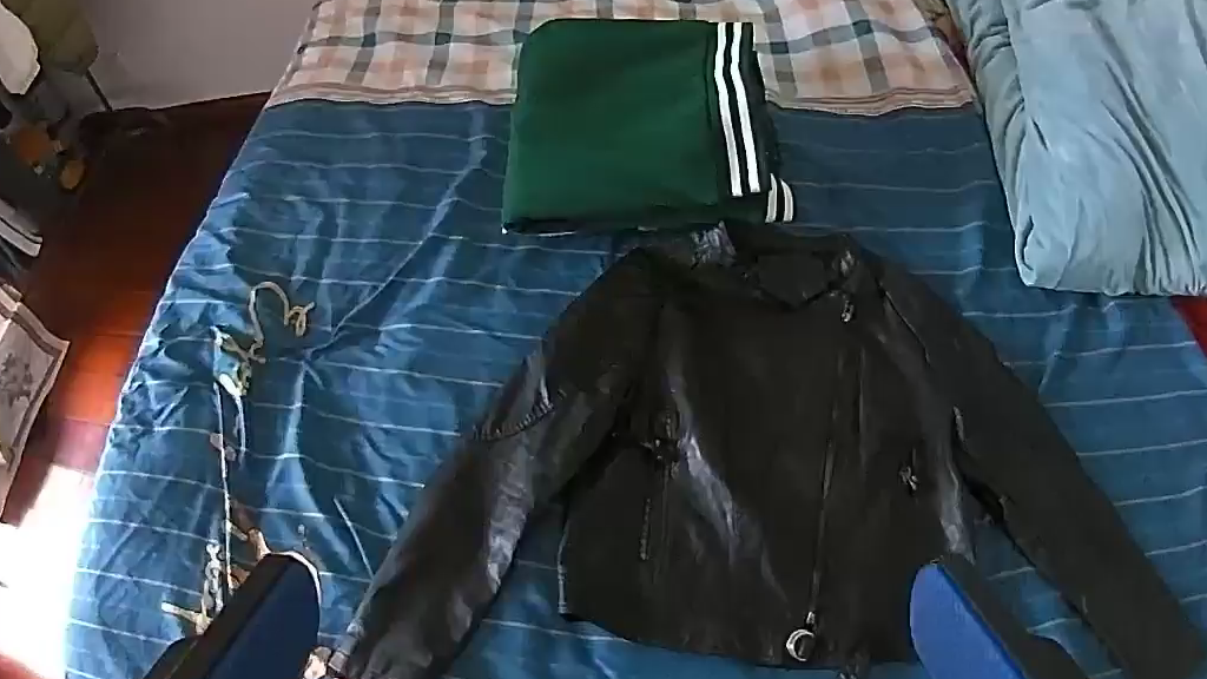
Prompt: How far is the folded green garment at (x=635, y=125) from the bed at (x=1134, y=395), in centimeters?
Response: Around 62.5 centimeters.

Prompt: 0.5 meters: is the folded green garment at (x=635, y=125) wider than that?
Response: No.

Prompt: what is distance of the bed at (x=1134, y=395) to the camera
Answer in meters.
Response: Around 0.636 meters.

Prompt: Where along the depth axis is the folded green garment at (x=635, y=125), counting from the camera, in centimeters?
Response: Around 74.1 centimeters.

